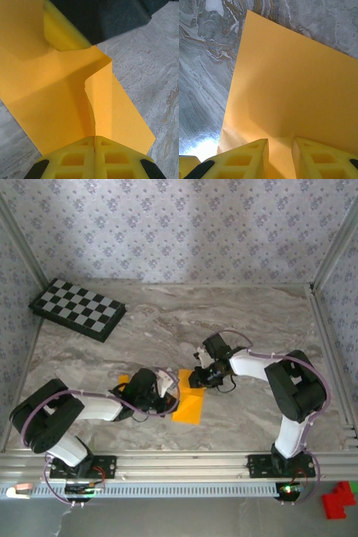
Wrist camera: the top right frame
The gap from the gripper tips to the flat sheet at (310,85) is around 0.04 m.
